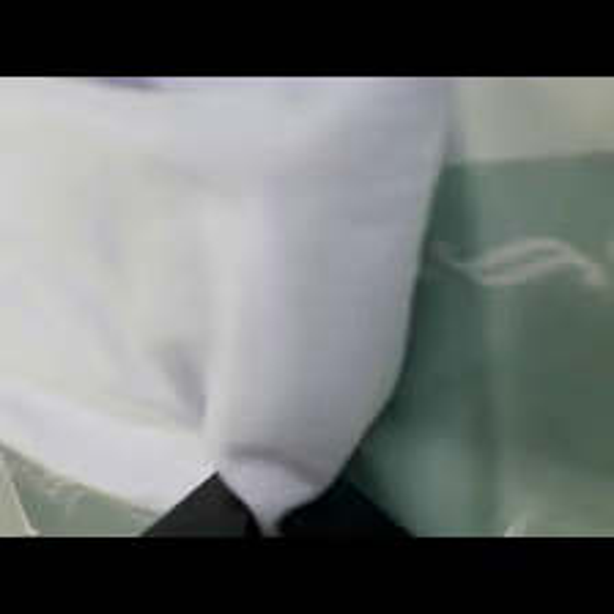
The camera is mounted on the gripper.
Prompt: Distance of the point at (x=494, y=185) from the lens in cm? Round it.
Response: ~12 centimeters

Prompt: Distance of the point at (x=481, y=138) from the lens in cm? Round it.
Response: ~12 centimeters

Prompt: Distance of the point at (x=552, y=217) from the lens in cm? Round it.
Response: ~12 centimeters

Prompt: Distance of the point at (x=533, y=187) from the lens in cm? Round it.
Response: ~12 centimeters

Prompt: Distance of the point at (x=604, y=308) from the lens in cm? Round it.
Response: ~12 centimeters

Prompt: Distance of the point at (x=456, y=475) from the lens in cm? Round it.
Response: ~16 centimeters

